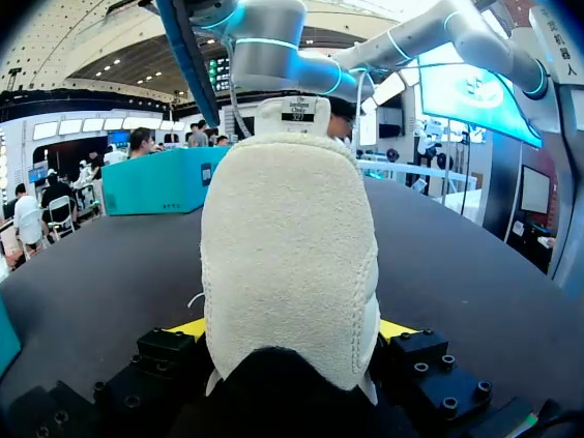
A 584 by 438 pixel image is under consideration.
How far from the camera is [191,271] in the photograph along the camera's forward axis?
21.5 centimetres

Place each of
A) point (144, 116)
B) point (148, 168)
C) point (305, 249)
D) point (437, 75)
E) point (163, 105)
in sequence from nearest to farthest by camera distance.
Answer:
point (305, 249) → point (148, 168) → point (437, 75) → point (144, 116) → point (163, 105)

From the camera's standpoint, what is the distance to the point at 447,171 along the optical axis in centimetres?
137.1

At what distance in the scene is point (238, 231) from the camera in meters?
0.06

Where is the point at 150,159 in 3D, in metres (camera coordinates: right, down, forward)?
(-0.310, -0.136, 0.398)

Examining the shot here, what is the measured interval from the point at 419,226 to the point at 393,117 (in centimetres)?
581.2

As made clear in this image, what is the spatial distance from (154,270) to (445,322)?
29.8cm

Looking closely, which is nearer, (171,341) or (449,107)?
(171,341)

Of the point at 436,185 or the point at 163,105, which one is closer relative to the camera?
the point at 436,185

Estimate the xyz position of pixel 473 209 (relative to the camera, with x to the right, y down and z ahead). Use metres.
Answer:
(1.583, -0.120, 1.428)

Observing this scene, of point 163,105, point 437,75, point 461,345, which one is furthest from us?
point 163,105

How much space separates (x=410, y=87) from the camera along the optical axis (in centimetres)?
408.2

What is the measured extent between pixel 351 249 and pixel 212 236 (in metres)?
0.04

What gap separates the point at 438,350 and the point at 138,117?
8139mm

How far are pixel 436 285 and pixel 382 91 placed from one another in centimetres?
642.8

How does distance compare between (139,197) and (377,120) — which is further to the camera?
(377,120)

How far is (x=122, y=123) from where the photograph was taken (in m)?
4.87

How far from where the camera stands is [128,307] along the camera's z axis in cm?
14.8

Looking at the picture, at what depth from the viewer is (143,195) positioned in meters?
0.43

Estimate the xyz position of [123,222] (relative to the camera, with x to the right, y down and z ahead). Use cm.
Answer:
(-38.3, -0.2, 39.1)

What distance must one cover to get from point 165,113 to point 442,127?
7.98 meters

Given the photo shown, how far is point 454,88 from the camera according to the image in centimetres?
93.3

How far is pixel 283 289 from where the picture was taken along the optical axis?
5.7cm
